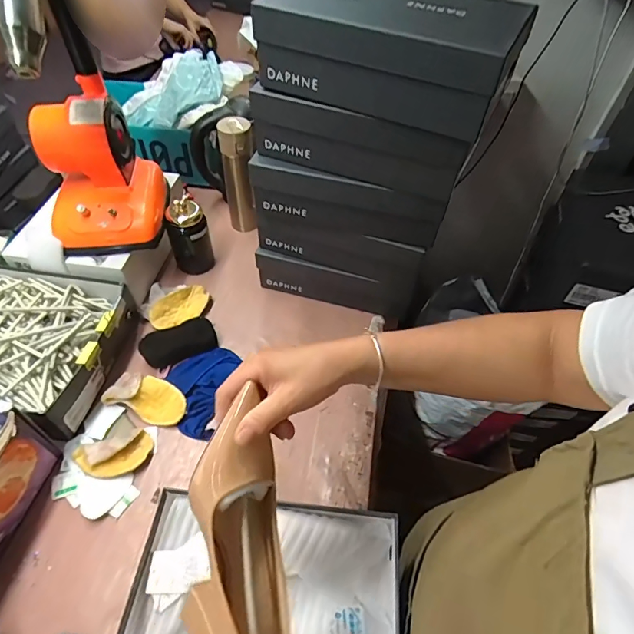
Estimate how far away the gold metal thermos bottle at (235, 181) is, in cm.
88.0
